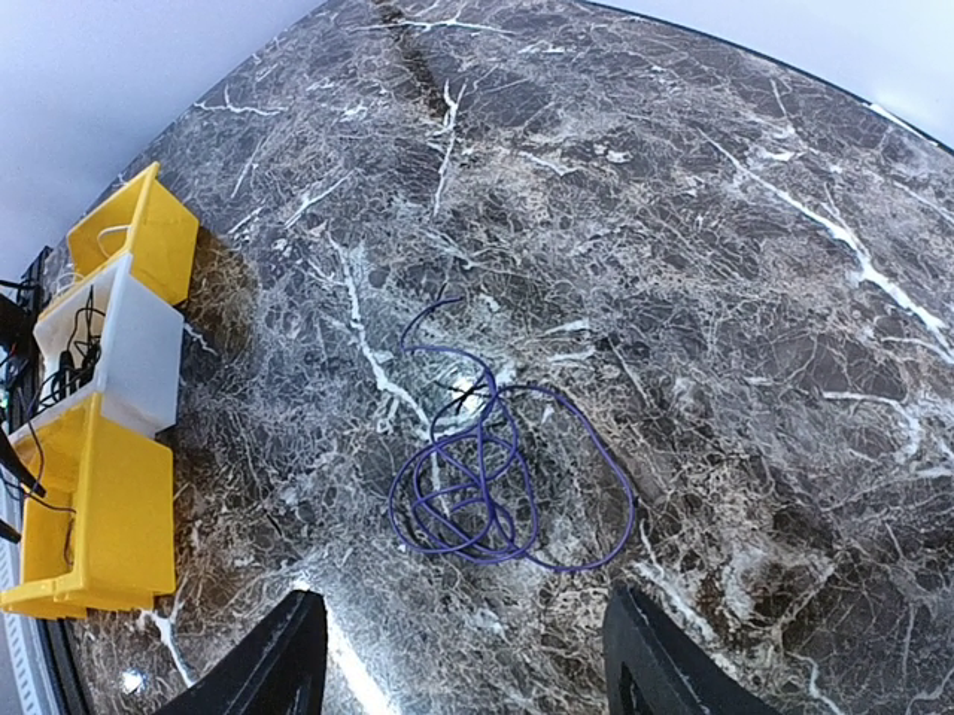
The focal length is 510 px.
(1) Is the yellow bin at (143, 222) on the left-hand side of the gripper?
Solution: yes
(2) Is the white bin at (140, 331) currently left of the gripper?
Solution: yes
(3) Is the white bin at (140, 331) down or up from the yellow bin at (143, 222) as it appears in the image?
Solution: down
